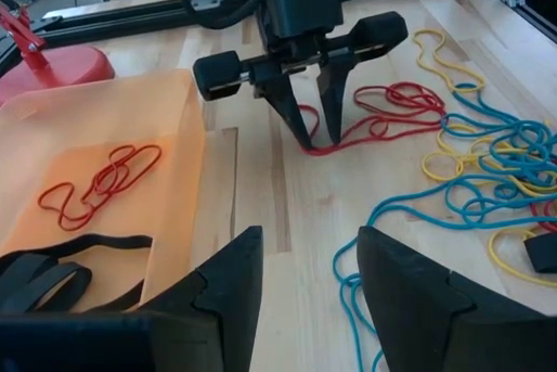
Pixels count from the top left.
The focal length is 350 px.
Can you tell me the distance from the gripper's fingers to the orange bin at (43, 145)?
14.4 inches
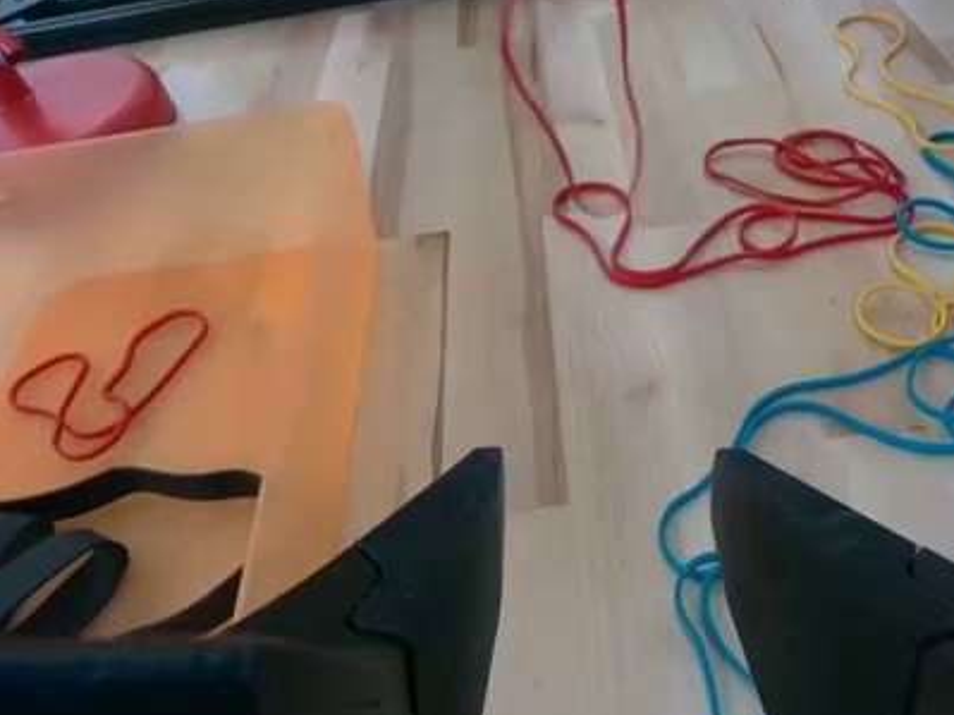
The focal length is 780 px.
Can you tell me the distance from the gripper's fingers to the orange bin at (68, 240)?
13.8 inches
